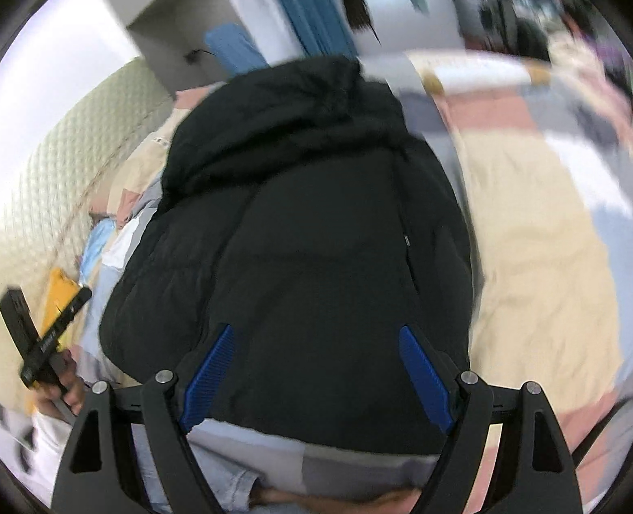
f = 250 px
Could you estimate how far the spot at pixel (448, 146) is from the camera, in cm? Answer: 32.0 centimetres.
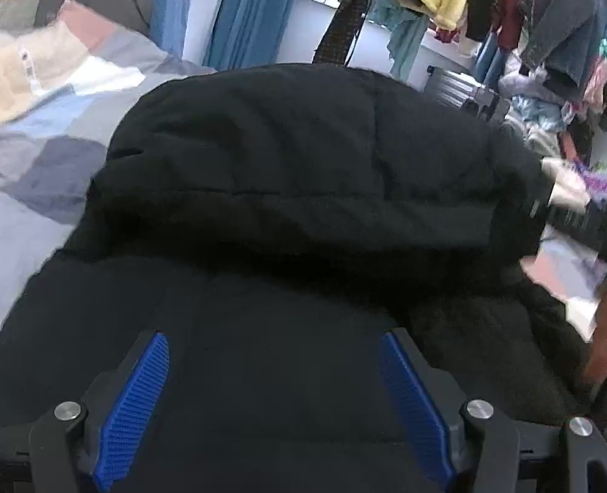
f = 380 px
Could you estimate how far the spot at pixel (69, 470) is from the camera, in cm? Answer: 5.1 centimetres.
